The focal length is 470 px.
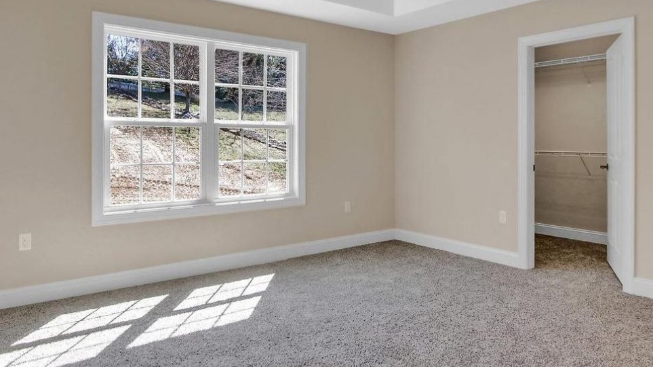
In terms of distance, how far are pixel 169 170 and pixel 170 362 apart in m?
1.93

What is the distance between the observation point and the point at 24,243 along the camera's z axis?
3452mm

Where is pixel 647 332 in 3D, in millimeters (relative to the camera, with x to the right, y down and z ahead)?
(1929, 892, 2800)

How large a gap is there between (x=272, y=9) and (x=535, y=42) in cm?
241

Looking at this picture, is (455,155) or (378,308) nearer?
(378,308)

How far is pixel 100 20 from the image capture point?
360cm

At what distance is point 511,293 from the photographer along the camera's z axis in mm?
3567

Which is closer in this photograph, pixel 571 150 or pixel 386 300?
pixel 386 300

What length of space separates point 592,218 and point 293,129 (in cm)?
362

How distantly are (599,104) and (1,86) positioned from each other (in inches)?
225

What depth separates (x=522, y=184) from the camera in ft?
13.8

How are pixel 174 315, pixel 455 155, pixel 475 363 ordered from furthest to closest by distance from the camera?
1. pixel 455 155
2. pixel 174 315
3. pixel 475 363

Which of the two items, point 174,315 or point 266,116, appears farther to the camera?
point 266,116

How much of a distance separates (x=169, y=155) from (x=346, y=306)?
198 centimetres

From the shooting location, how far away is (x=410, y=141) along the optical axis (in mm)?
5330

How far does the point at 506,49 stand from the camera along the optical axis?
167 inches

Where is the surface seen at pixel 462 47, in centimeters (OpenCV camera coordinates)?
(138, -138, 463)

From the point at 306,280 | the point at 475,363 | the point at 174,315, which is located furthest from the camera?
the point at 306,280

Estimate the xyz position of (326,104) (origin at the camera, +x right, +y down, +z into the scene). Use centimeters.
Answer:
(1, -83, 490)

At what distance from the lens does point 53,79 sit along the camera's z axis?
3.49 metres

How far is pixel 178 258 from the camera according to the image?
4.11 meters

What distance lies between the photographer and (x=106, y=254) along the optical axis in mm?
3780

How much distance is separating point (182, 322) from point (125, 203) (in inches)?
52.1
